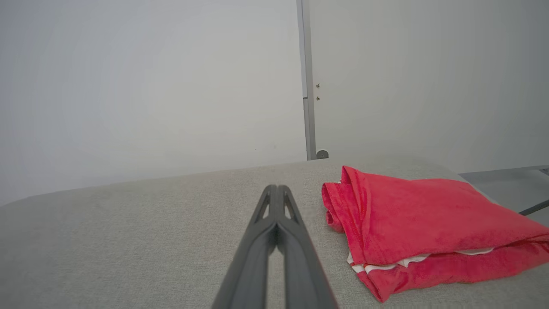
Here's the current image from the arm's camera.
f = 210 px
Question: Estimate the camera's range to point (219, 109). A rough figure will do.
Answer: The depth is 53 cm.

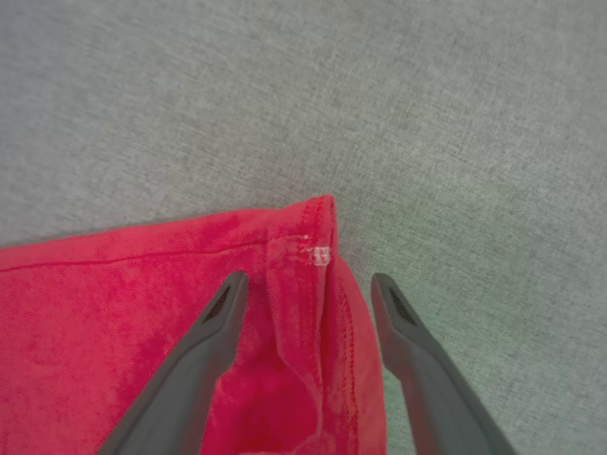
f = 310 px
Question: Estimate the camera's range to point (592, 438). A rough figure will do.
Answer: The depth is 13 cm.

